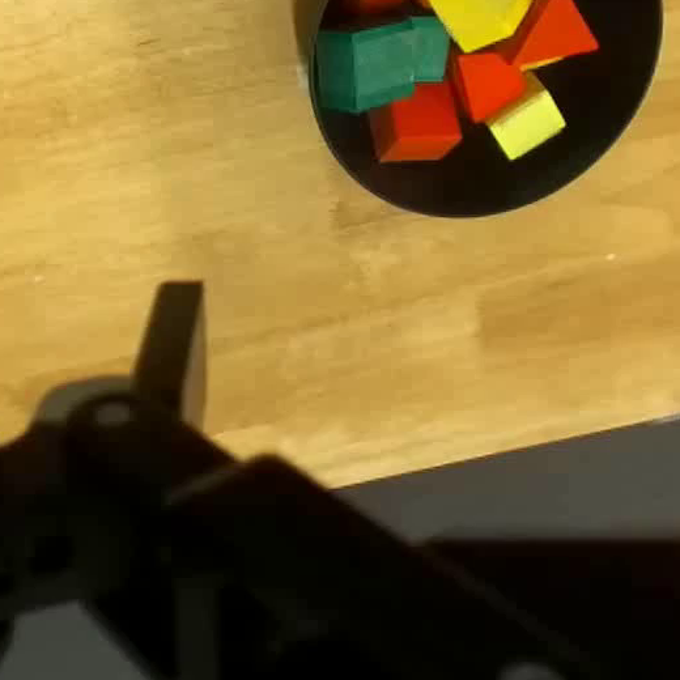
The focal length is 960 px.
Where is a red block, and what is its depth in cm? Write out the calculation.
Pixel: (419, 124)
Edges: (374, 134), (458, 117)
Size in the image = √((458 − 374)² + (134 − 117)²) = 86 px
Physical size ≈ 4.5 cm
Depth = focal length × physical size / size in the image = 960 × 4.5 / 86 = 50.2 cm
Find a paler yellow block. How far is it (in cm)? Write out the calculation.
Pixel: (526, 120)
Edges: (493, 134), (551, 98)
Size in the image = √((551 − 493)² + (134 − 98)²) = 68 px
Physical size ≈ 3.3 cm
Depth = focal length × physical size / size in the image = 960 × 3.3 / 68 = 46.6 cm
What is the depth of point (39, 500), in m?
0.109
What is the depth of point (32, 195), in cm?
52.6
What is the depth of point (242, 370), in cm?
60.6
